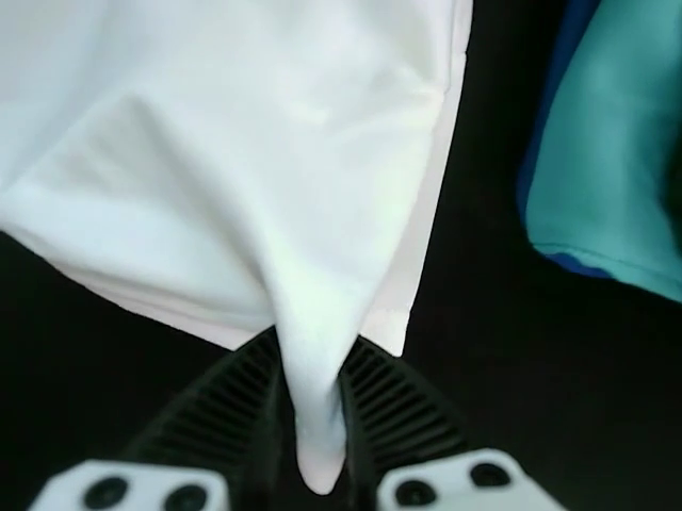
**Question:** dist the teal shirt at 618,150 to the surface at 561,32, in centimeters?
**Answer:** 5.2

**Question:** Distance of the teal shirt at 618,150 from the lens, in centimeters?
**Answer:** 13.2

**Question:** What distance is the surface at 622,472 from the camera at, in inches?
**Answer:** 7.8

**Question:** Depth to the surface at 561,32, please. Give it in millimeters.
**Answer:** 159

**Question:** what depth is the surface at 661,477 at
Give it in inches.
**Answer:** 7.8

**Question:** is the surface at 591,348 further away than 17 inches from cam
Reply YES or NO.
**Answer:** NO.

